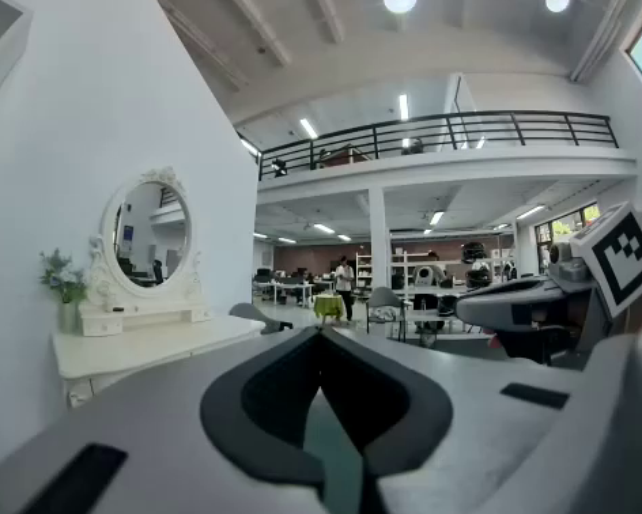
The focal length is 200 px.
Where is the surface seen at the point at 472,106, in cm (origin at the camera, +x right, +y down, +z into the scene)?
(294.2, -278.3, 277.2)

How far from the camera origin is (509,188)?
267.5cm

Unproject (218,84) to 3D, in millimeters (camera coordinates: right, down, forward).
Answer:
(-2625, -4268, 3789)

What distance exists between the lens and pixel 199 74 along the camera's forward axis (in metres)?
1.019

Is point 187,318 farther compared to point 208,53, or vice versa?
point 208,53

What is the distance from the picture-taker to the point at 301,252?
7.173 metres

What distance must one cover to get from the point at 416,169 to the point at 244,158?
8.598 feet

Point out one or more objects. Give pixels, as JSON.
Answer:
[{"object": "oval mirror", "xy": [147, 238]}]

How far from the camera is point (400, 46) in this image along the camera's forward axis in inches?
112.33

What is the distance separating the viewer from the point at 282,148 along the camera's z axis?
3.968m

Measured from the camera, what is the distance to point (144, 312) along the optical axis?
81.9 centimetres

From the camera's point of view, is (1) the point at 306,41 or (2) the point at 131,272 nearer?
(2) the point at 131,272

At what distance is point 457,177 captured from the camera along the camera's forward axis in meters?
2.664

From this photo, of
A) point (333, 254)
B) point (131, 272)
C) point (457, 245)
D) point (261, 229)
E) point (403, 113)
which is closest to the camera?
point (131, 272)

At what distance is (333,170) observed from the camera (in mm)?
3355

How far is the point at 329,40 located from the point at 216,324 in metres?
5.602

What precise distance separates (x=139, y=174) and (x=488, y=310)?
134.3 cm

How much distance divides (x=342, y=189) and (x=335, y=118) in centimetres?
297.2
